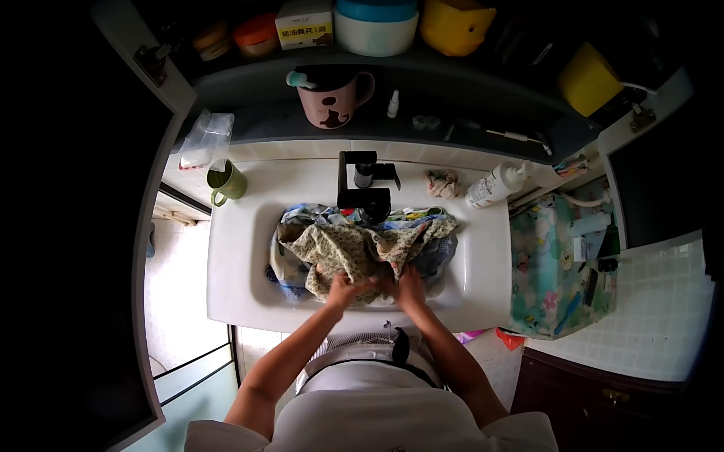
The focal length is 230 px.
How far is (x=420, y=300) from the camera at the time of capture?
1.637ft

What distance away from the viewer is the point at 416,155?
59.0 centimetres

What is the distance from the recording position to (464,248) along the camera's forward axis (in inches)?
24.13

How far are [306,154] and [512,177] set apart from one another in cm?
50.0

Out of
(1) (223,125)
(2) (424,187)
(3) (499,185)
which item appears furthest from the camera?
(2) (424,187)

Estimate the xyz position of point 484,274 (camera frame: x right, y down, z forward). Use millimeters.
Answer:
(323, 142, 576)

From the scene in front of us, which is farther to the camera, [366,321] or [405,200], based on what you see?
[405,200]

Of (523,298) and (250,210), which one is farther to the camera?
(523,298)

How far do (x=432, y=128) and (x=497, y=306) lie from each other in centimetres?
54.7

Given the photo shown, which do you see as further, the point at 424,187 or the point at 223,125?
the point at 424,187

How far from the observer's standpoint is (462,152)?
21.82 inches

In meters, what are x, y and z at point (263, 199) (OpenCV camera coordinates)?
(-0.297, -0.068, 0.603)

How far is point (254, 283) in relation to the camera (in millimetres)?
550

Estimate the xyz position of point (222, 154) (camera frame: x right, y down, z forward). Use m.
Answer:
(-0.397, -0.189, 0.518)

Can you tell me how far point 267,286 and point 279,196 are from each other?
25.2cm

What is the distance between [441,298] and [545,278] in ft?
1.50

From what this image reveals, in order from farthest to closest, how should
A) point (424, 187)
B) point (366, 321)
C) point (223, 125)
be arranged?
point (424, 187) > point (366, 321) > point (223, 125)

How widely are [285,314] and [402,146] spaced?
51.9cm

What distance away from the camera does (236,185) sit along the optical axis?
54.7cm

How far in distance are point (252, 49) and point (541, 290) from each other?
3.397ft

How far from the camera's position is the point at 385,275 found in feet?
1.89

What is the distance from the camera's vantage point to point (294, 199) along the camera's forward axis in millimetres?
637

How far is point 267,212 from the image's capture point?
598 mm
